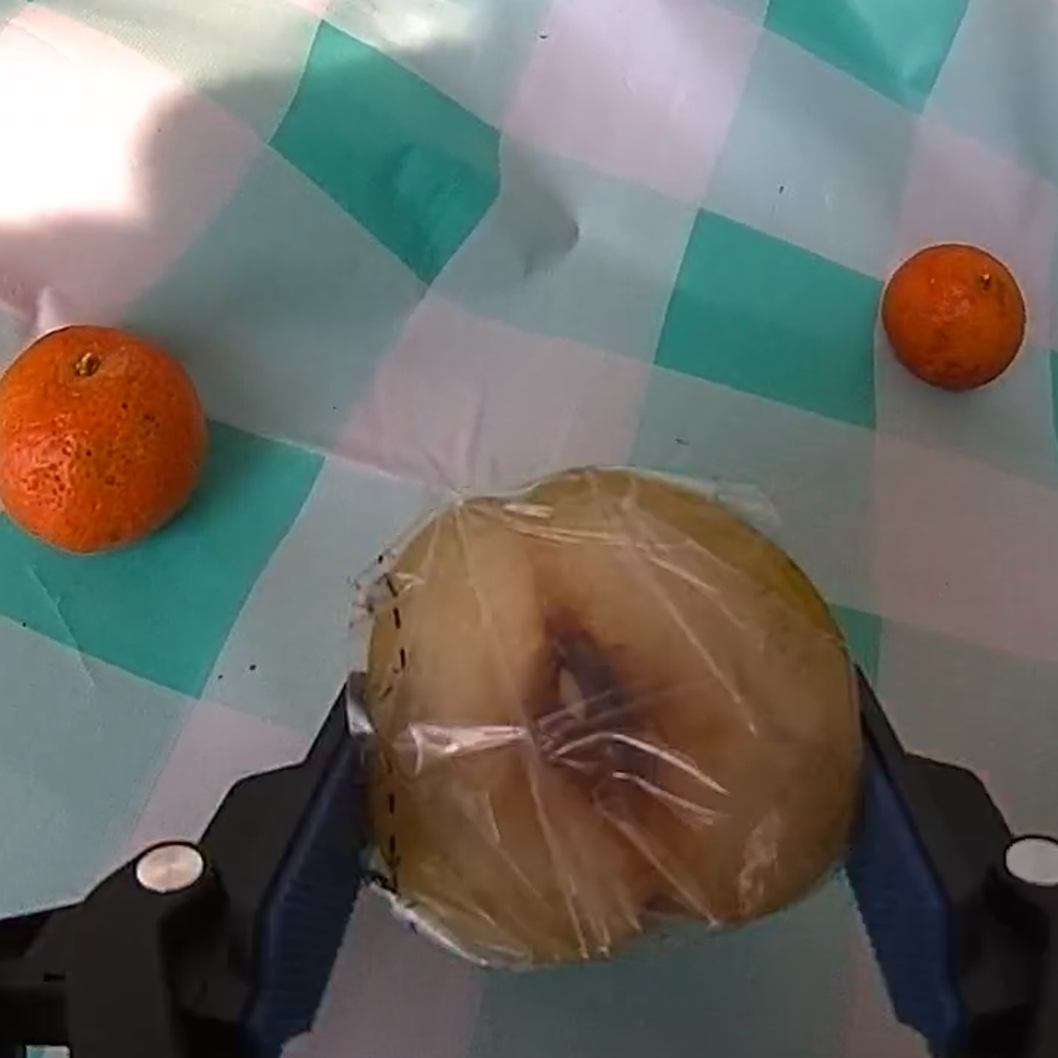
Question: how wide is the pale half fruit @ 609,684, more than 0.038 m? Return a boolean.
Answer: True

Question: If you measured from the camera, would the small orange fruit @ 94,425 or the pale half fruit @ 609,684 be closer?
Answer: The pale half fruit, it seems.

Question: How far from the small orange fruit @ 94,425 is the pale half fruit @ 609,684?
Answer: ~0.093 m

